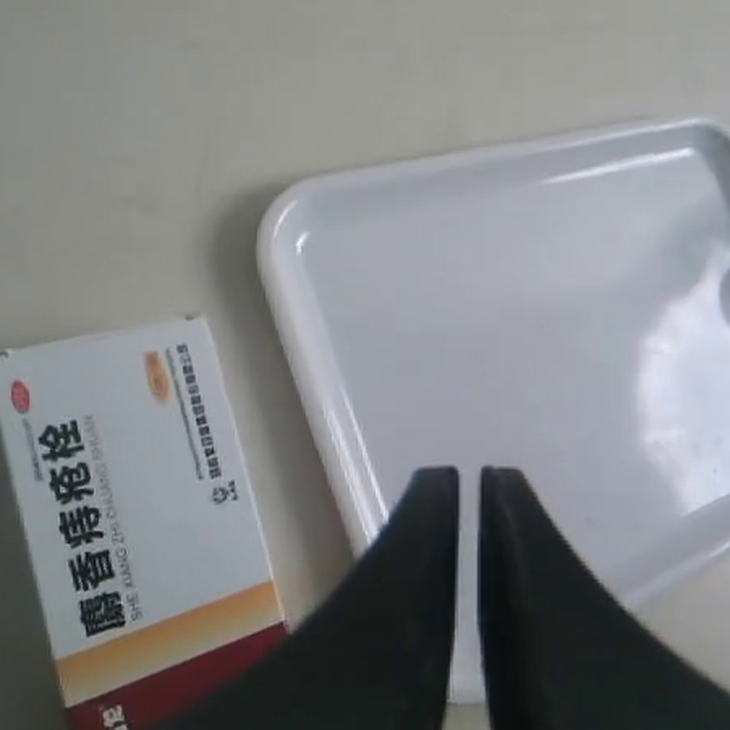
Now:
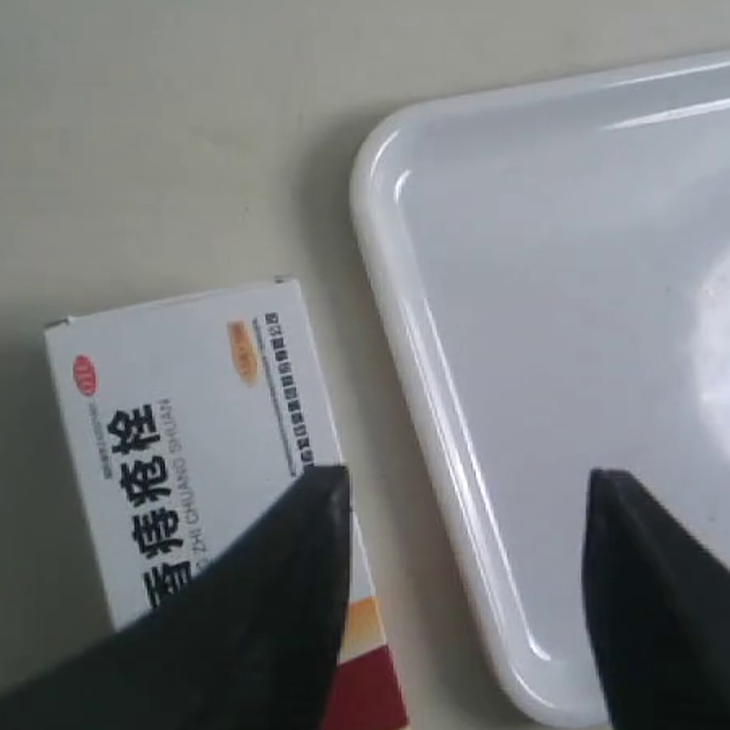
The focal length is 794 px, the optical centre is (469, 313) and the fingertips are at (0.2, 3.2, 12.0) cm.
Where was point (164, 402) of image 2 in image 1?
[88, 418]
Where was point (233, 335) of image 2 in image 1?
[148, 363]
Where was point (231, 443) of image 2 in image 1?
[146, 452]
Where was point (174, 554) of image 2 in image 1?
[95, 544]
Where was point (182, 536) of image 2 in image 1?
[103, 529]
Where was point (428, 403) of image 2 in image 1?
[327, 424]
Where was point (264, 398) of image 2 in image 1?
[175, 415]
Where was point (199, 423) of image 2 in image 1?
[119, 435]
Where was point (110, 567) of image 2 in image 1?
[40, 555]
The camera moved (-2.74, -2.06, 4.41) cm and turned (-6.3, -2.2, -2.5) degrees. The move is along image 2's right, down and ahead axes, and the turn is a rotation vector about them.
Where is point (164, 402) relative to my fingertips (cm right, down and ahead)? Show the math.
Match in image 1: (88, 418)
Lens distortion: small
Corrected for the turn = (88, 418) rotated by (6.3, 2.2, 2.5) degrees = (125, 313)
Parallax in y = 313 - 402 = -89 px
Pixels from centre = 313 - 313 = 0 px
Depth = (focal length * move down - pixels from centre * move ahead) / parallax = (794 * (-2.06) - 0 * 4.41) / (-89) = (-1635.64 - 0) / (-89) = -1635.64 / (-89) = 18.4 cm
Right of the camera = (x - centre x) * depth / focal length = (164 - 469) * 18.4 / 794 = -7.1 cm
Down from the camera = (y - centre y) * depth / focal length = (402 - 313) * 18.4 / 794 = 2.1 cm
From the fingertips = (right, down, depth) - fingertips = (-7.1, 2.1, 18.4) - (0.2, 3.2, 12.0) = (-7.3, -1.1, 6.4) cm
Between the fingers? no
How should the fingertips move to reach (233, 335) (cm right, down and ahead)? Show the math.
Match in image 1: (148, 363)
Lens distortion: small
Corrected for the turn = (148, 363) rotated by (6.3, 2.2, 2.5) degrees = (183, 262)
Parallax in y = 262 - 335 = -73 px
Pixels from centre = 262 - 313 = -51 px
Depth = (focal length * move down - pixels from centre * move ahead) / parallax = (794 * (-2.06) - (-51) * 4.41) / (-73) = (-1635.64 - (-224.91)) / (-73) = -1410.73 / (-73) = 19.3 cm
Right of the camera = (x - centre x) * depth / focal length = (233 - 469) * 19.3 / 794 = -5.7 cm
Down from the camera = (y - centre y) * depth / focal length = (335 - 313) * 19.3 / 794 = 0.5 cm
From the fingertips = (right, down, depth) - fingertips = (-5.7, 0.5, 19.3) - (0.2, 3.2, 12.0) = (-5.9, -2.7, 7.3) cm
Between the fingers? no
